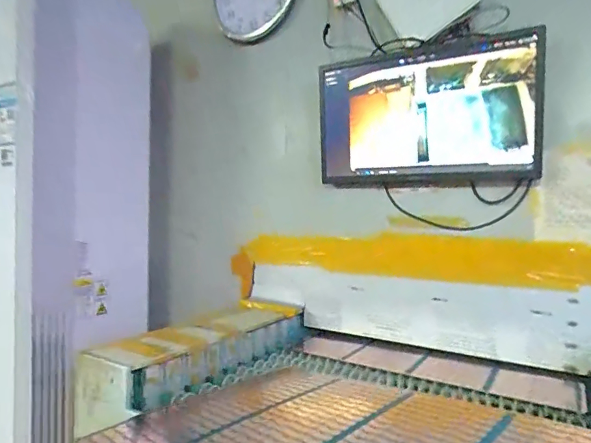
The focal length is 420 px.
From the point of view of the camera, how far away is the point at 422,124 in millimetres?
966

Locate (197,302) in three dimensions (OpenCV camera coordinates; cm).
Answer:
(-30.8, 25.6, 133.5)

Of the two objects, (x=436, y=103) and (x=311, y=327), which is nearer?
(x=436, y=103)

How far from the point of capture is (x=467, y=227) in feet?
3.203

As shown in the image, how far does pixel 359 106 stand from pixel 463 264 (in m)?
0.449

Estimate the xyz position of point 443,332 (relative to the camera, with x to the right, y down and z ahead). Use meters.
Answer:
(0.351, 0.264, 1.000)

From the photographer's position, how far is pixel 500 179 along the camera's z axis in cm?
90.7

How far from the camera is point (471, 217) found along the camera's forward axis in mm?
967

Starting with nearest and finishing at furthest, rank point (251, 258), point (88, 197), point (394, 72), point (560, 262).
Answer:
point (560, 262), point (394, 72), point (251, 258), point (88, 197)

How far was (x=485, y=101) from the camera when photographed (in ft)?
2.923

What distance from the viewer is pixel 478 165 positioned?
919mm

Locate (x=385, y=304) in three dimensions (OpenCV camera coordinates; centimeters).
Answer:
(23.2, 21.4, 108.3)

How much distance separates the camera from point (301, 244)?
1.184 meters

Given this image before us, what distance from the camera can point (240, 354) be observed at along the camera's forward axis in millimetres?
972

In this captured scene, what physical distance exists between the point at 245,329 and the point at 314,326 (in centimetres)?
23.5

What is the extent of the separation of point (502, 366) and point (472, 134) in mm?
505

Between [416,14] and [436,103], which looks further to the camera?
[416,14]

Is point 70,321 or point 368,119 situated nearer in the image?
point 368,119

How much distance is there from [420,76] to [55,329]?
112.0cm

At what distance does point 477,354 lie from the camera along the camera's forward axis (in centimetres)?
95.8

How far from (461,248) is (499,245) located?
0.266ft

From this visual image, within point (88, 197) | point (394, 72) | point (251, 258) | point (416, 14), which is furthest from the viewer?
point (88, 197)

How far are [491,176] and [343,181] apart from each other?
1.125 feet
